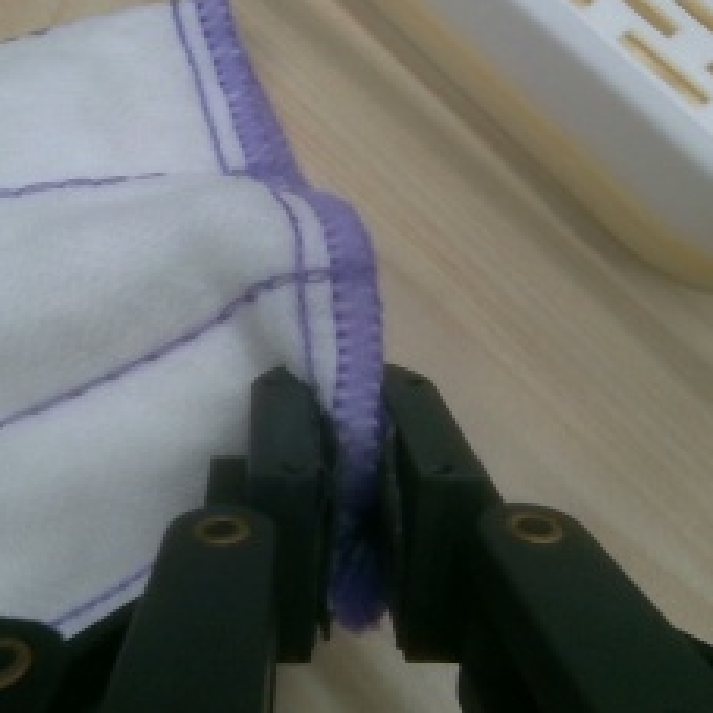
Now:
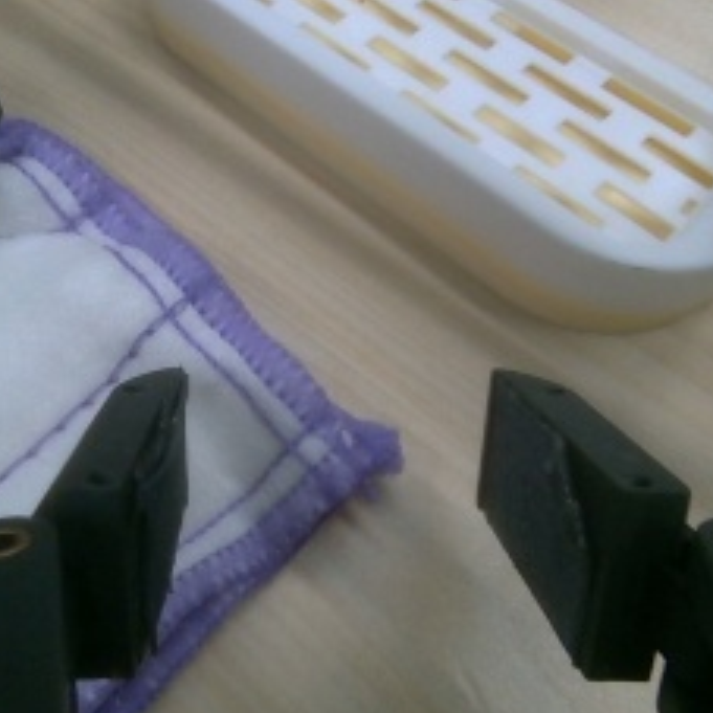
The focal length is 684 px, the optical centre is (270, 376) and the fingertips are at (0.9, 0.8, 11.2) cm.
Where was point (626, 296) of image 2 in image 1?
out of view
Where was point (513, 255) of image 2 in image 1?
[647, 193]
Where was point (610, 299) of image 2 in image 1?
out of view
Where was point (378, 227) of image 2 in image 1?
[496, 147]
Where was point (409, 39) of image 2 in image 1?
out of view
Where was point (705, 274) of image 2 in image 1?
out of view
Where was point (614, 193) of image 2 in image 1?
out of view
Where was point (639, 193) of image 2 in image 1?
out of view
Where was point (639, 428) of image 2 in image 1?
out of view
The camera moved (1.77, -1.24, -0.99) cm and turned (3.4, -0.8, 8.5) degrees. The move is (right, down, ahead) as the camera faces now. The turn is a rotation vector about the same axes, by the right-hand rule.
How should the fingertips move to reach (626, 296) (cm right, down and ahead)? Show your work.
Same point in image 1: out of view, so can't triangulate
Estimated depth ≈ 13.0 cm
Right of the camera = (x − centre x) × depth ÷ focal length = (626 − 270) × 13.0 ÷ 684 = 6.8 cm
Down from the camera = (y − centre y) × depth ÷ focal length = (296 − 376) × 13.0 ÷ 684 = -1.5 cm
Offset = (right, down, depth) − fingertips = (6.8, -1.5, 13.0) − (0.9, 0.8, 11.2) = (5.9, -2.3, 1.8) cm
Would closing now pinch that exact spot? no
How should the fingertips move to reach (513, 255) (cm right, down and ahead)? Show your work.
Same point in image 1: (647, 193)
Lens distortion: small
Corrected for the turn = (647, 193) rotated by (-3.4, 0.8, -8.5) degrees = (625, 181)
Disparity in x = 625 − 513 = 112 px
Pixels from centre = 625 − 270 = 355 px
Depth = (focal length × move right − pixels from centre × move ahead) ÷ disparity = (684 × 1.77 − 355 × (-0.99)) ÷ 112 = (1210.68 − (-351.45)) ÷ 112 = 1562.13 ÷ 112 = 13.9 cm
Right of the camera = (x − centre x) × depth ÷ focal length = (513 − 270) × 13.9 ÷ 684 = 4.9 cm
Down from the camera = (y − centre y) × depth ÷ focal length = (255 − 376) × 13.9 ÷ 684 = -2.5 cm
Offset = (right, down, depth) − fingertips = (4.9, -2.5, 13.9) − (0.9, 0.8, 11.2) = (4.0, -3.3, 2.7) cm
Would closing now pinch that exact spot? no
